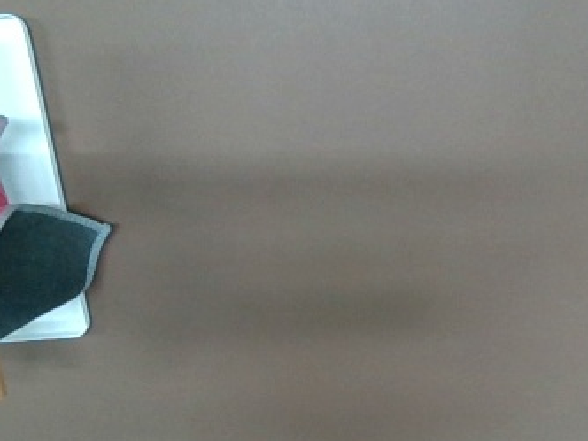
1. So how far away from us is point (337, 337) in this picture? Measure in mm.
548 mm
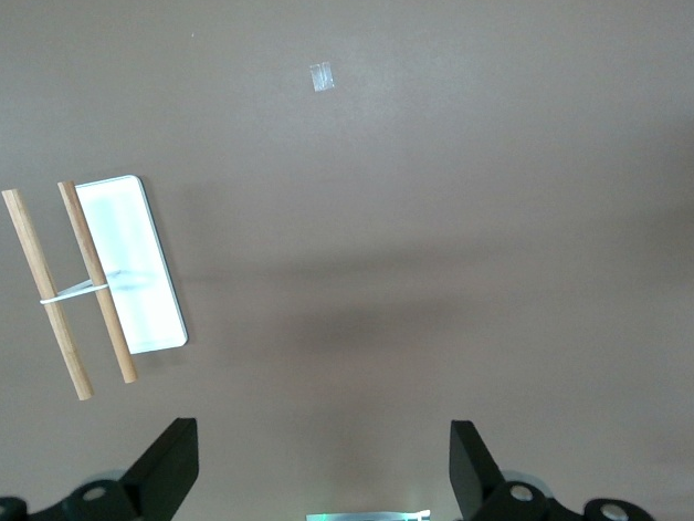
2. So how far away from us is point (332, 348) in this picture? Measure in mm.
603 mm
